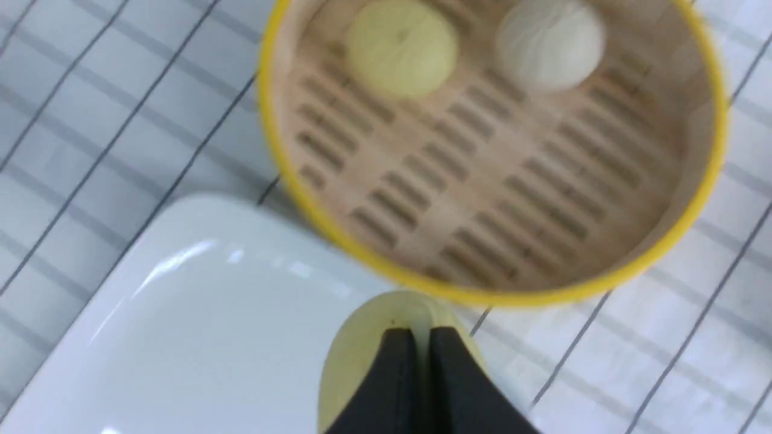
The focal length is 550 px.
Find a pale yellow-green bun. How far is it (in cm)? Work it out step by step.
Location: (400, 37)
Endpoints: (347, 49), (458, 49)
Size in pixels = 458 − 347 = 111 px
True size ≈ 6.0 cm
Depth = focal length × true size / size in pixels = 550 × 6.0 / 111 = 29.7 cm
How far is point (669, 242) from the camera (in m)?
0.24
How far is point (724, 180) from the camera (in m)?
0.31
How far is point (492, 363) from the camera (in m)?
0.30
